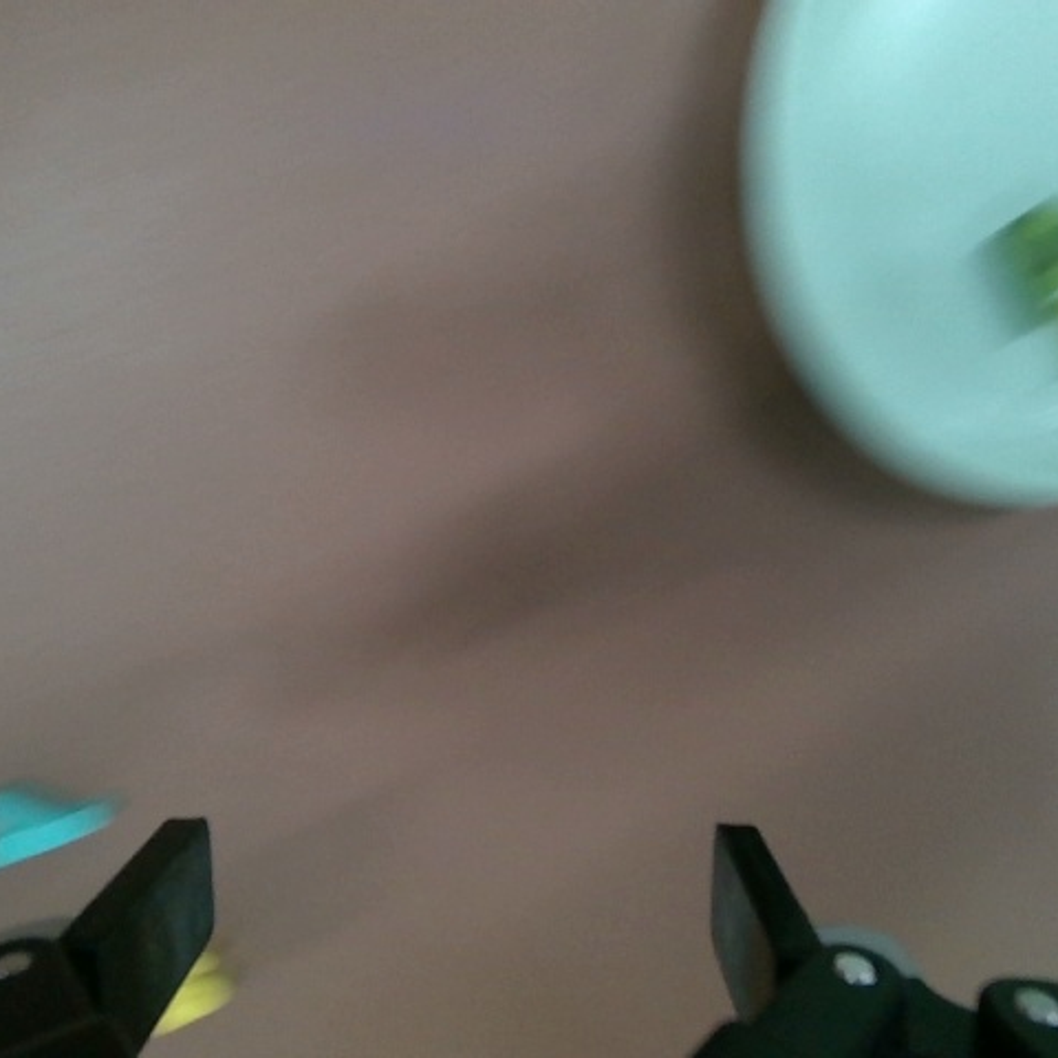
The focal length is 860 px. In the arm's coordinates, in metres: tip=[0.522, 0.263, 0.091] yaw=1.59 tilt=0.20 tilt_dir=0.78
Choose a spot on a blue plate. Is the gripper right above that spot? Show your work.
Blue plate: pixel (909, 122)
Spot straight below the gripper: (440, 648)
Offset right in the picture ≈ 0.133 m
Offset up in the picture ≈ 0.146 m
Picture right, in the arm's axes = (cos(yaw), sin(yaw)) = (cos(1.59), sin(1.59)) = (-0.019, 1.000)
Picture up, in the arm's axes = (-sin(yaw), cos(yaw)) = (-1.000, -0.019)
Move = offset right × picture right + offset up × picture up = 0.133 × (-0.019, 1.000) + 0.146 × (-1.000, -0.019) = (-0.149, 0.130) m
Target = tip + move = (0.522, 0.263) + (-0.149, 0.130) = (0.373, 0.393) m
Length of the move = √((-0.149)² + 0.130²) = 0.198 m
Lined up (within 0.02 m)? 0.198 ≥ 0.02, so no
